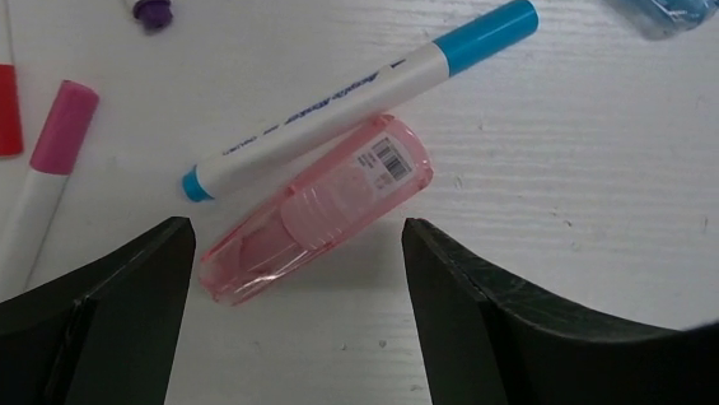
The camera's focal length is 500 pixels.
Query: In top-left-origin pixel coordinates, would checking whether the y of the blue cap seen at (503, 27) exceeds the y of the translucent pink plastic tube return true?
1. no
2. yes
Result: 1.
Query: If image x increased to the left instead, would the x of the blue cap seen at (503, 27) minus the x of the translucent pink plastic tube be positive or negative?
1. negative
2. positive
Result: 1.
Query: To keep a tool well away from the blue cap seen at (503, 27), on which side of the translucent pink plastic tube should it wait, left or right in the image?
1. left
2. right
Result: 1.
